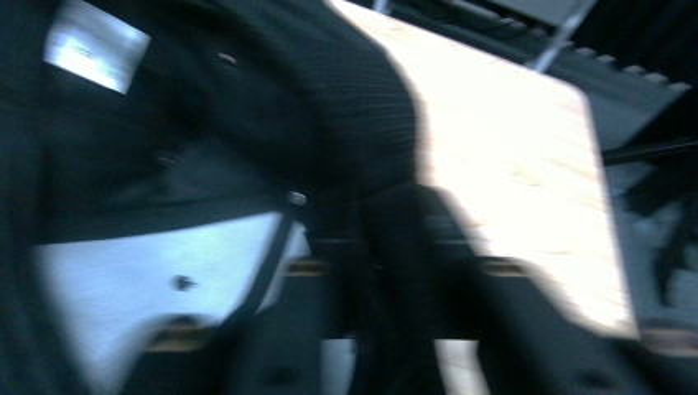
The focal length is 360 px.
<question>Work out which of the point at (619, 23) and the point at (479, 109) is closer to the camera.</question>
<answer>point at (479, 109)</answer>
<question>Work out which of the point at (573, 139) and the point at (680, 137) is closer to the camera.</question>
<answer>point at (573, 139)</answer>
<question>Work out which of the point at (374, 30) and the point at (135, 300) is closer to the camera.</question>
<answer>point at (135, 300)</answer>
<question>Distance between the point at (619, 23) and the point at (135, 300) please
[cm]</question>
<answer>227.9</answer>
<question>How far away does the point at (580, 45) sit from the point where this was shot? [cm]</question>
<answer>184.5</answer>
<question>Based on this photo, what's the distance between the point at (374, 30) and the point at (573, 139)? [cm]</question>
<answer>23.7</answer>
